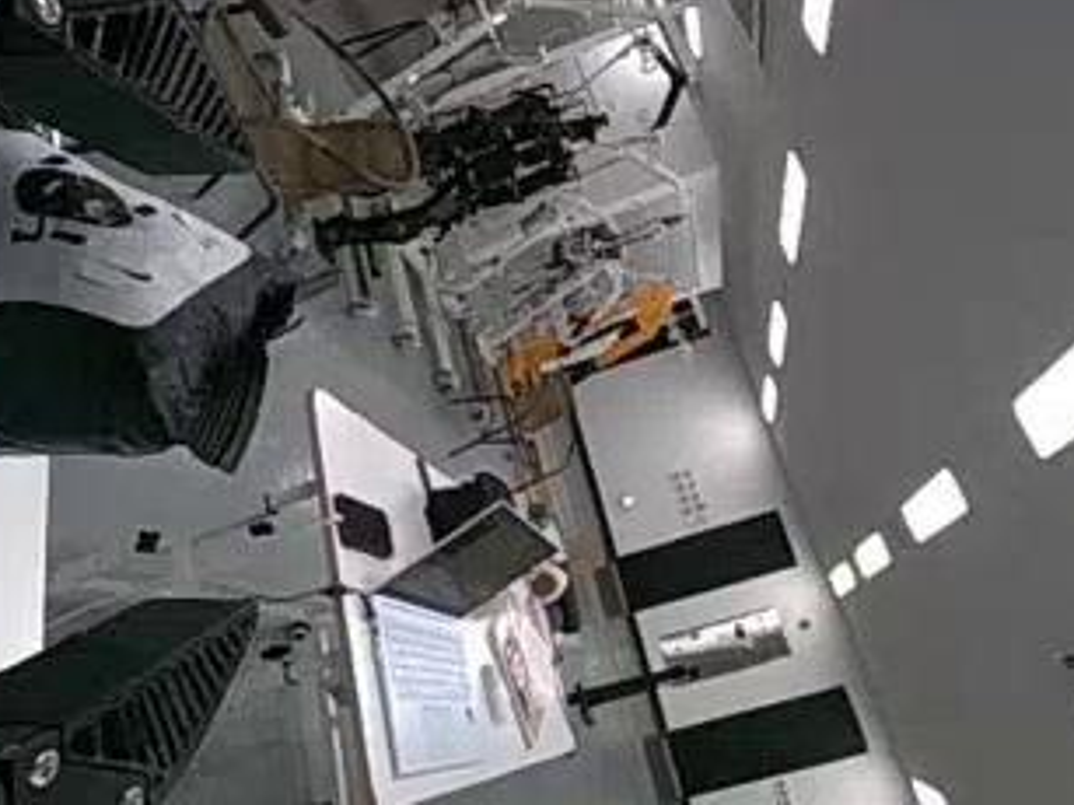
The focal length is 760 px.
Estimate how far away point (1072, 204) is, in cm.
258.9
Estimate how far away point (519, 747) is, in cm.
146.6
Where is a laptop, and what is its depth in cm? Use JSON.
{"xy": [425, 603], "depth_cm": 122.1}
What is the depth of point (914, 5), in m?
3.184
